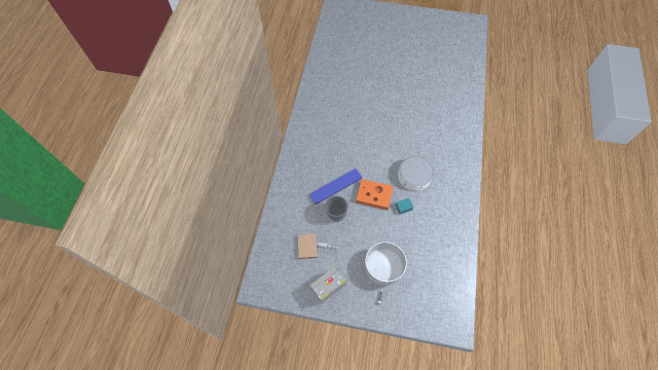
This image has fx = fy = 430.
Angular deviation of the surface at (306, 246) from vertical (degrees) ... 90
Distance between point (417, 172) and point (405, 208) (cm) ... 9.8
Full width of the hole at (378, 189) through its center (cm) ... 2.1
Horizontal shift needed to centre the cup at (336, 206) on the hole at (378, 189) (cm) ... 12.0
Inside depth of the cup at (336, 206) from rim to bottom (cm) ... 4.5
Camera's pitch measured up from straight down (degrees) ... 27
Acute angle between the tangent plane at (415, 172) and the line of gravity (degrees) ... 90
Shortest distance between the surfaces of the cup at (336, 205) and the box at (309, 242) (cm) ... 4.9
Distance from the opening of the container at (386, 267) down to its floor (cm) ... 3.7
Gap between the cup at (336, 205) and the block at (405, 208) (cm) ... 12.1
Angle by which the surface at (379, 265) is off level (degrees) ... 0
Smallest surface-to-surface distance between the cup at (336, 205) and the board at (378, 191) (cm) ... 3.1
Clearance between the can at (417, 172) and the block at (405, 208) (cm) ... 2.9
